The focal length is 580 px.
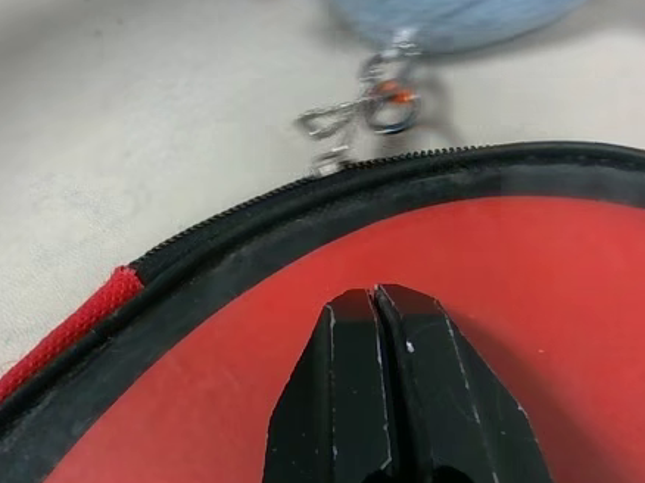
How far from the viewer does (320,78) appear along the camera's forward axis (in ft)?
0.487

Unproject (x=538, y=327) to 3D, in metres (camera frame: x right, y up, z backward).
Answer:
(0.038, -0.015, -0.104)

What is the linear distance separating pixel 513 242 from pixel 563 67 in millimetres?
64

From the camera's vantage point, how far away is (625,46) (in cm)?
15.5

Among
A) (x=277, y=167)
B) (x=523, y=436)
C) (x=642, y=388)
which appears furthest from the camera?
(x=277, y=167)

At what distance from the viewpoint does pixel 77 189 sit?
0.451 ft

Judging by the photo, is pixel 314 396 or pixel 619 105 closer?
pixel 314 396

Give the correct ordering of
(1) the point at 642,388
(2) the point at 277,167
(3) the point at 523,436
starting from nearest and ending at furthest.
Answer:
(3) the point at 523,436 → (1) the point at 642,388 → (2) the point at 277,167

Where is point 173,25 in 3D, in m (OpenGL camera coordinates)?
(-0.042, 0.061, -0.163)

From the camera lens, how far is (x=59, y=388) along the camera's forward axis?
9.7 centimetres

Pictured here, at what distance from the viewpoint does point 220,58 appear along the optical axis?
15.6cm

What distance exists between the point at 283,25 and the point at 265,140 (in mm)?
40

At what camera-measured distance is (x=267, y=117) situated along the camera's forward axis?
0.473ft

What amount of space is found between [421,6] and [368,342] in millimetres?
91

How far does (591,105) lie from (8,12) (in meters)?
0.167

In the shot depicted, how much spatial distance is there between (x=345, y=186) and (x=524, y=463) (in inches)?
2.62

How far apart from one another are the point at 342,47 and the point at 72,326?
97mm

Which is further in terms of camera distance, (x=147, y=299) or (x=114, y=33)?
(x=114, y=33)

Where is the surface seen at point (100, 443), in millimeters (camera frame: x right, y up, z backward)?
(-36, -33, -94)

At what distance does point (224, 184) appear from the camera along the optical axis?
136 millimetres

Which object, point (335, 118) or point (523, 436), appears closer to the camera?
point (523, 436)

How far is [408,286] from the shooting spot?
0.348 feet

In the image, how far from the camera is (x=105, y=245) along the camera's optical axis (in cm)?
13.0
